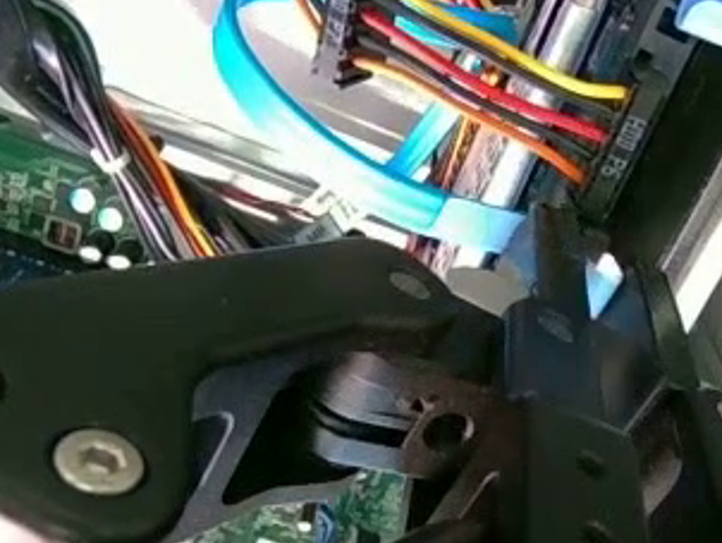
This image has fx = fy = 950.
point-to-point distance the spot at 333,400–the spot at 517,130 (cm) ... 6.0
direct distance the spot at 711,139–the spot at 371,407 (cm) ... 8.2
depth offset the spot at 371,407 relative to the spot at 634,510 (cm) ... 2.6
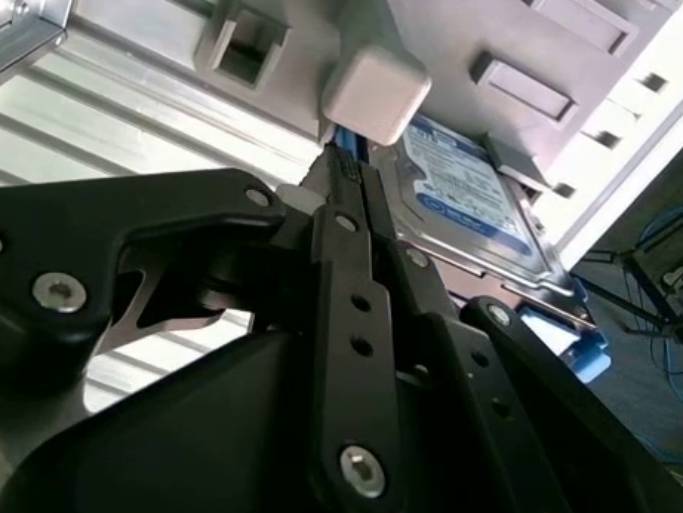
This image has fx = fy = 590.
point-to-point distance the spot at 17,57–the spot at 415,255 (cm) ... 23.3
direct distance the spot at 636,17–the spot at 242,209 (cm) ... 29.1
depth offset the spot at 636,17 relative to the spot at 415,255 (cm) ... 18.4
